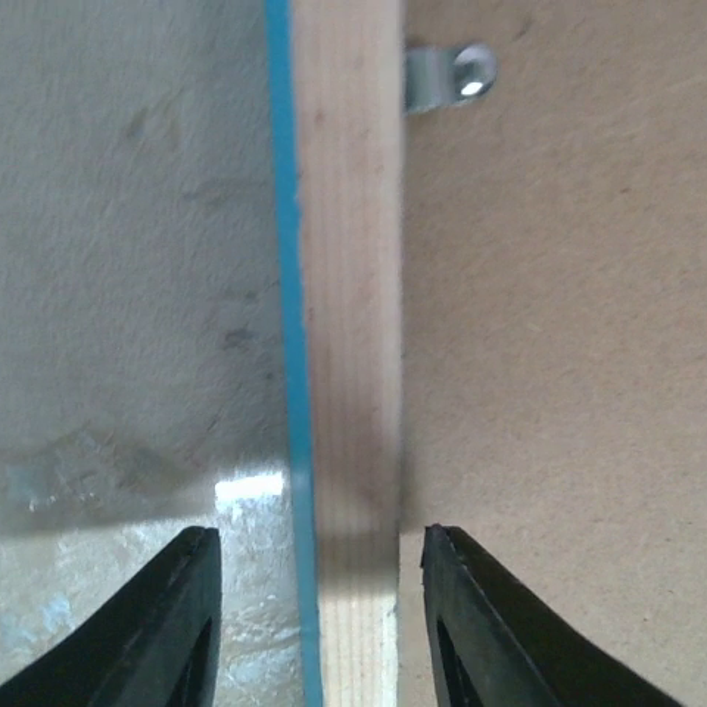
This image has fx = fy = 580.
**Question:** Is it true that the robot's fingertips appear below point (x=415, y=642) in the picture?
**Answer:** no

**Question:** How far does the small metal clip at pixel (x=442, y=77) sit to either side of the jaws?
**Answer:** 1.6 centimeters right

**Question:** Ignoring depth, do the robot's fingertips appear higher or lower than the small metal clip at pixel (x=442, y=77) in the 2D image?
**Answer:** lower

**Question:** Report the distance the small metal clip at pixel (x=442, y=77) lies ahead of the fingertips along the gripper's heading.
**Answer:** 1.8 centimeters

